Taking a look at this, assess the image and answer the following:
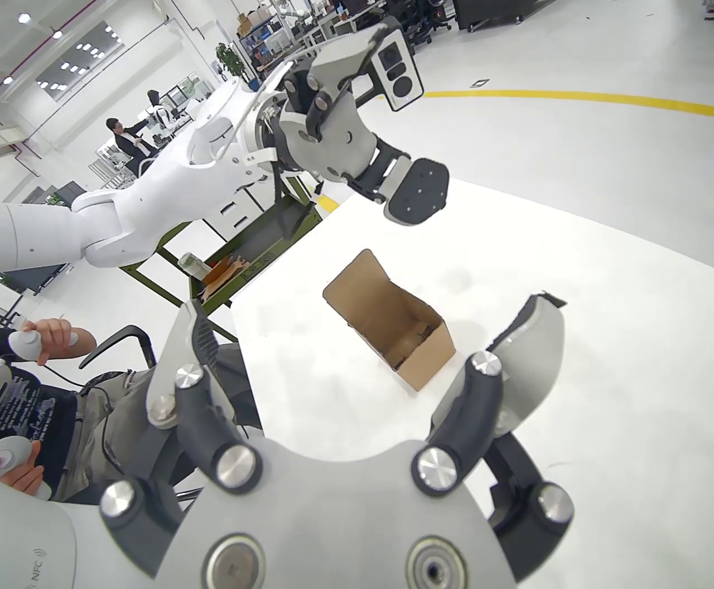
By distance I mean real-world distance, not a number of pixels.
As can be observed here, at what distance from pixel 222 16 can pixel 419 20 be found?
130.28 inches

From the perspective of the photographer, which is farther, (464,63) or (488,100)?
(464,63)

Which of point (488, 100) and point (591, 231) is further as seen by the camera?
point (488, 100)

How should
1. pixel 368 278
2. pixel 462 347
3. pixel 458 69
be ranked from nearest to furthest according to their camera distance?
1. pixel 368 278
2. pixel 462 347
3. pixel 458 69

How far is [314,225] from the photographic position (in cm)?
104.9

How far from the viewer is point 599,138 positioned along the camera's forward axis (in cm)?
125.0

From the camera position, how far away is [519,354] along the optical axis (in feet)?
0.240

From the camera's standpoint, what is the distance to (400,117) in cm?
251.1

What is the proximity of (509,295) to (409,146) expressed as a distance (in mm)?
2095

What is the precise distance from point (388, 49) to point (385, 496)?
0.297 meters

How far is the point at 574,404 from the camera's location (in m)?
0.268

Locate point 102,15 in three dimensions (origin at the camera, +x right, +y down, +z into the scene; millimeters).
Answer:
(-4062, -4587, 3913)

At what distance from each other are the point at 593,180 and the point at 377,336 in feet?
4.746

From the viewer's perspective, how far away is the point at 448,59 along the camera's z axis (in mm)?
2866

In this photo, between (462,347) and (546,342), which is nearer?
(546,342)

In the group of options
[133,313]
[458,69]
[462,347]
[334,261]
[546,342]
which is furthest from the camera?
[458,69]

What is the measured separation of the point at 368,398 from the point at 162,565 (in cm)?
37.3

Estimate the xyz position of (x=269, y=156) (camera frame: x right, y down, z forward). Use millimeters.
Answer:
(-68, -117, 241)

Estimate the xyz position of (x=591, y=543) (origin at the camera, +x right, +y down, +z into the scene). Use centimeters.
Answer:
(22.4, 23.1, 20.2)

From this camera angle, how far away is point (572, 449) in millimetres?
249

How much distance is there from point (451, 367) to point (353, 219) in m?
0.433

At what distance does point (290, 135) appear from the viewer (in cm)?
20.5

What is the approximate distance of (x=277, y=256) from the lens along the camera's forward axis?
1.034 metres
